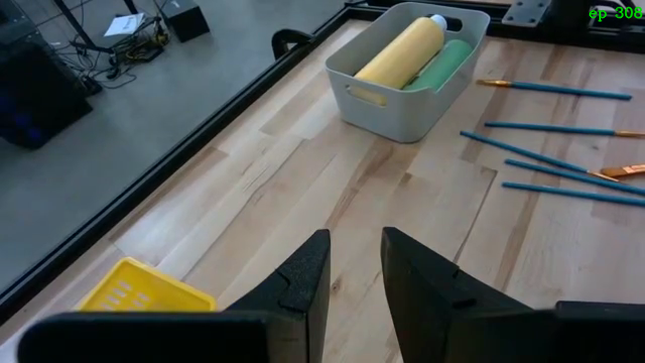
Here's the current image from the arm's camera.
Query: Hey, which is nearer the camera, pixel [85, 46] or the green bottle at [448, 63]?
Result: That's the green bottle at [448, 63].
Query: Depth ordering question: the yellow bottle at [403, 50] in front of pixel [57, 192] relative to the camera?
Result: Yes.
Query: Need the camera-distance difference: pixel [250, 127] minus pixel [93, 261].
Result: Pixel [250, 127] is 11.1 centimeters farther back.
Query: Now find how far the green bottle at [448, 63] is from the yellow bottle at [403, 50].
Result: Just about 6.4 centimeters.
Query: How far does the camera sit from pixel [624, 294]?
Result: The depth is 25.5 centimeters.
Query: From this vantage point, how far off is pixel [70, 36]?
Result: The camera is 300.3 centimeters from pixel [70, 36].
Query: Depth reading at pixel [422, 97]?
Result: Roughly 34.4 centimeters.
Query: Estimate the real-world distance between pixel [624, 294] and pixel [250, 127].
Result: Somewhere around 44.4 centimeters.
